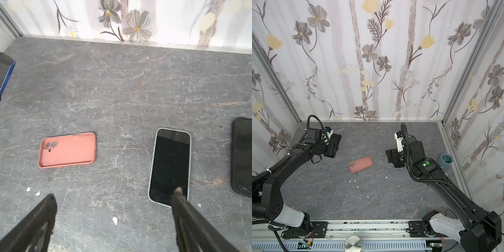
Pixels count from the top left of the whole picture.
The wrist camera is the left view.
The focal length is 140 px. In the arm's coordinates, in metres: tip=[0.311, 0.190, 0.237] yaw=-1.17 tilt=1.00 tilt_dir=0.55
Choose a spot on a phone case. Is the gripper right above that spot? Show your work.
Phone case: at (66, 150)
Spot straight below the gripper: (135, 205)
Error right in the picture ≈ -0.166 m
Error up in the picture ≈ 0.118 m
Picture right, in the arm's axes = (cos(yaw), sin(yaw)) = (cos(-1.17), sin(-1.17)) = (0.390, -0.921)
Picture up, in the arm's axes = (-sin(yaw), cos(yaw)) = (0.921, 0.390)
Move = error right × picture right + error up × picture up = -0.166 × (0.390, -0.921) + 0.118 × (0.921, 0.390) = (0.044, 0.199) m
Target = tip + move = (0.311, 0.190) + (0.044, 0.199) = (0.355, 0.389) m
Distance to move = √(0.044² + 0.199²) = 0.204 m
Lined up (within 0.02 m)? 0.204 ≥ 0.02, so no
